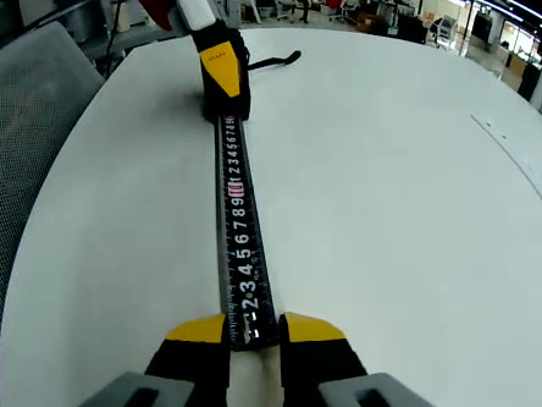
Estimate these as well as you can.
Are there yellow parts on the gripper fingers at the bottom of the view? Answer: Yes, both have yellow tips
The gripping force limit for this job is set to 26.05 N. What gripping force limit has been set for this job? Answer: The gripping force limit is 26.05 N.
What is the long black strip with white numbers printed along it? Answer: A tape measure blade
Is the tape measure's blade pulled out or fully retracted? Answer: Pulled out
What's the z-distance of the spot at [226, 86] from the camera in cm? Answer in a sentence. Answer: The distance from the camera to the spot at [226, 86] is 19.7 centimetres.
